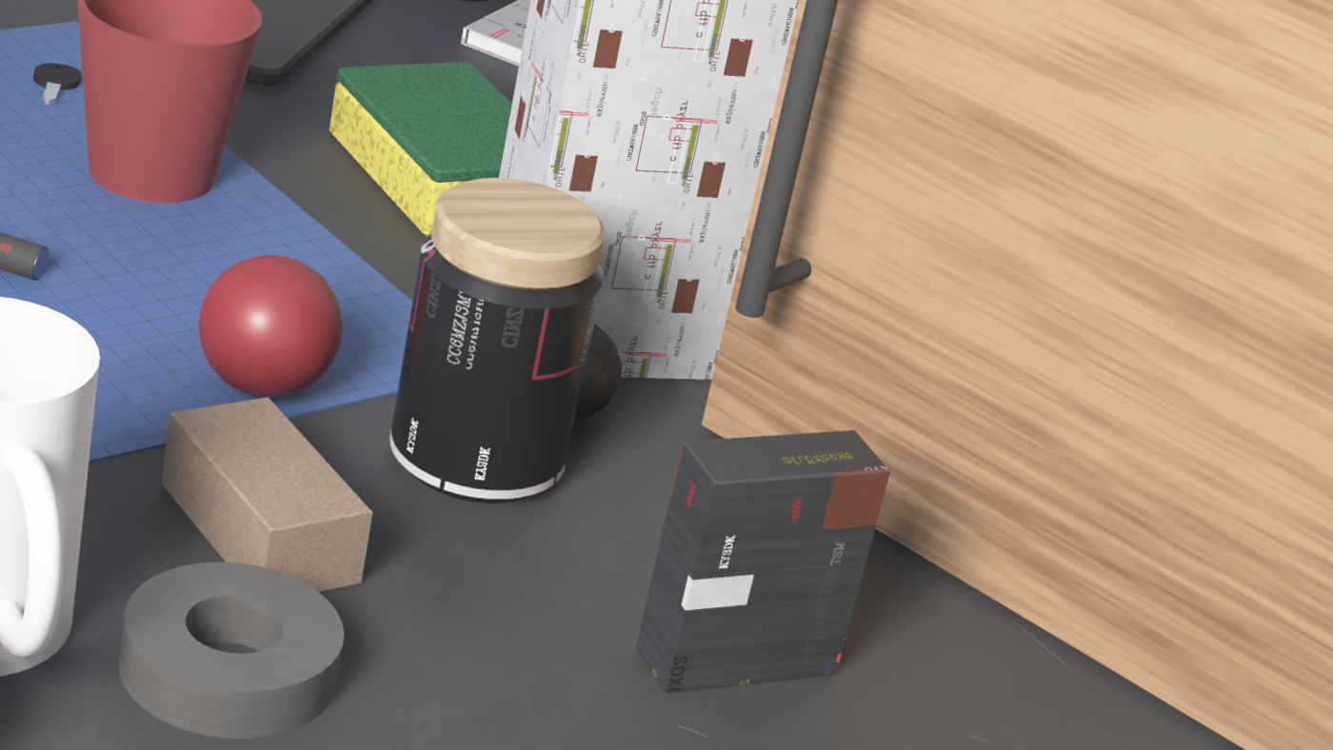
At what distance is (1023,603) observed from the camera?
40.09 inches

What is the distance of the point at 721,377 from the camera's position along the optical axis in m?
1.084

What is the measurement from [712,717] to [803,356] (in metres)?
0.177

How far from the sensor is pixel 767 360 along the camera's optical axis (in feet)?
3.498

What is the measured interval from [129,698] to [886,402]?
0.312 m

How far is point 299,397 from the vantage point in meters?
1.061

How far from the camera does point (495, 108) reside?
1.250m

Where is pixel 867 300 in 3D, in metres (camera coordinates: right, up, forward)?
(0.075, 0.028, 1.027)

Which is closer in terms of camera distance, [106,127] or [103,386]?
[103,386]

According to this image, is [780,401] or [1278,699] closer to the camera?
[1278,699]

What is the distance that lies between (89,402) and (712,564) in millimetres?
211

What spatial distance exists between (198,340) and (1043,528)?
339 mm

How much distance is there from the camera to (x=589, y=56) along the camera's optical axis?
1.042 m

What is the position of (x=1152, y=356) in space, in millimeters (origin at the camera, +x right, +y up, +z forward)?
(169, 6, 953)

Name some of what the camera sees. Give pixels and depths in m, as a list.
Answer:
- sponge (421,129): 1.216 m
- mug (41,476): 0.823 m

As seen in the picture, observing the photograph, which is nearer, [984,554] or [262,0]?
[984,554]

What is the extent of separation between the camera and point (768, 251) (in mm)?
1008

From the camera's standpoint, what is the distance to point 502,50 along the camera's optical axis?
1.385 meters
